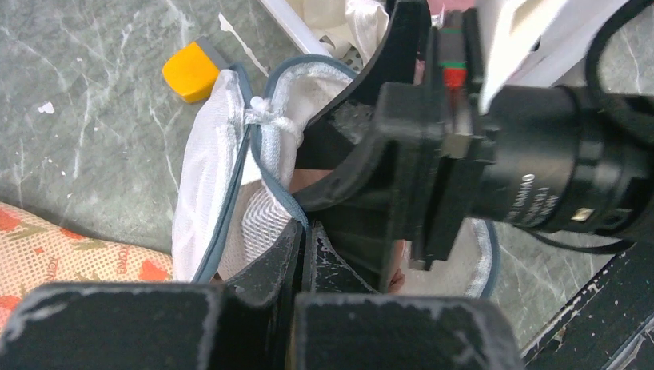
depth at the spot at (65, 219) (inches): 11
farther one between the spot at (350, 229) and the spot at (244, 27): spot at (244, 27)
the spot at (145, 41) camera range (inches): 13
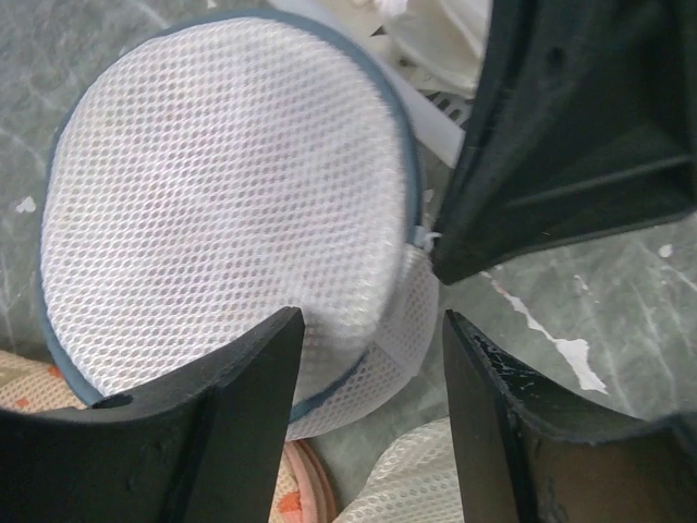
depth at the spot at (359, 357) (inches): 6
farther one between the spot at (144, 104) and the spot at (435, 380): spot at (435, 380)
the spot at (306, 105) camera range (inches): 7
